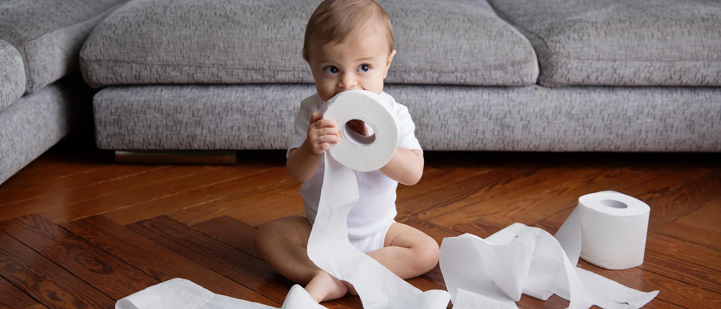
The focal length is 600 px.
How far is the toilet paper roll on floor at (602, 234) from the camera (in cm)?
115.1
